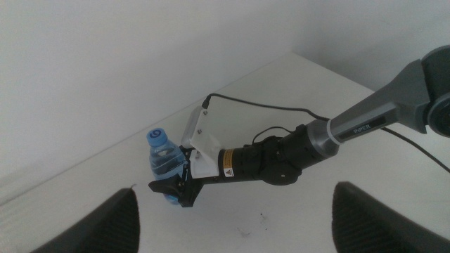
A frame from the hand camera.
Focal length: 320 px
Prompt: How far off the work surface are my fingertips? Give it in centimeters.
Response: 42.6

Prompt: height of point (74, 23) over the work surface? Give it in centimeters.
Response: 28.9

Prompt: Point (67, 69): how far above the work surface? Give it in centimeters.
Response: 21.6

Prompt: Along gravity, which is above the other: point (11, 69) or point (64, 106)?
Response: point (11, 69)

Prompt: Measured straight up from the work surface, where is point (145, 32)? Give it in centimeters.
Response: 22.5

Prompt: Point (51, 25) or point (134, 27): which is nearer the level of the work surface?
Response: point (134, 27)

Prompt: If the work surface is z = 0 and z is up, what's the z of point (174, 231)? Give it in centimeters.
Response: 0.0

